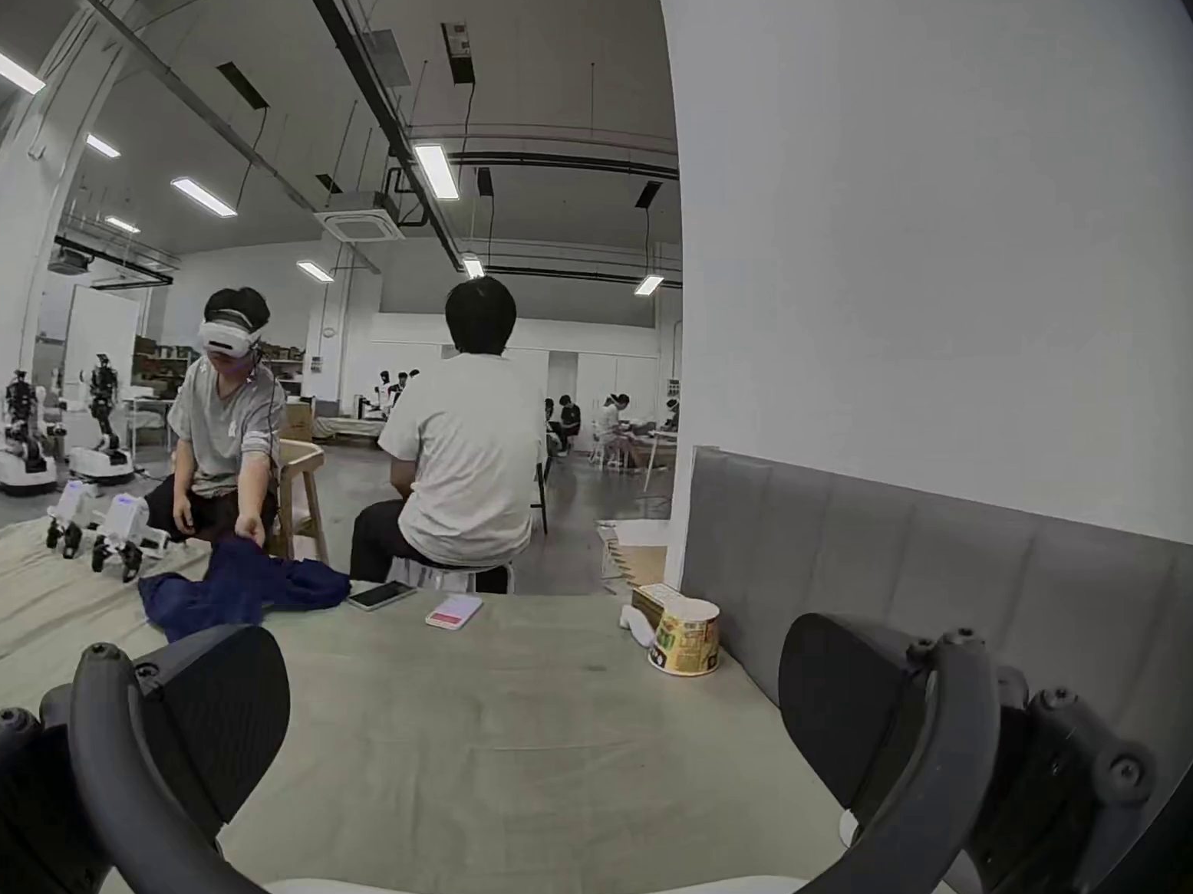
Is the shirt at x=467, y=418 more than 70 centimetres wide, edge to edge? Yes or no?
no
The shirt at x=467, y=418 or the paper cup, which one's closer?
The nearer one is the paper cup.
